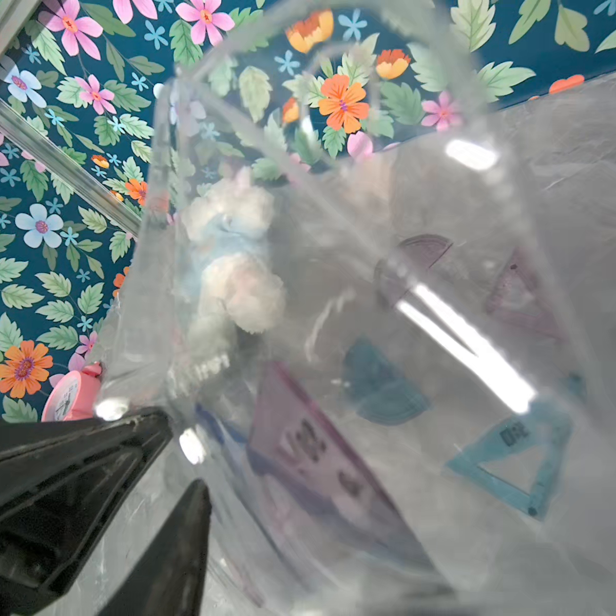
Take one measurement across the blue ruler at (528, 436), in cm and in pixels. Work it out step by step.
Physical size ~ 7.9 cm
Endpoints: (492, 495), (549, 403)
Size in pixels = sqrt((549 - 492)**2 + (495 - 403)**2) = 108 px
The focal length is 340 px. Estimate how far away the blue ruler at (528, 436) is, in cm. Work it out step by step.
Depth = focal length * physical size / size in pixels = 340 * 7.9 / 108 = 24.9 cm
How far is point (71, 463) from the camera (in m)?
0.123
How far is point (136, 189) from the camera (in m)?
0.781
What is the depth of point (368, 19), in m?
0.397
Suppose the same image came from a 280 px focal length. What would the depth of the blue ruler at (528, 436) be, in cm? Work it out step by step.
Depth = focal length * physical size / size in pixels = 280 * 7.9 / 108 = 20.5 cm
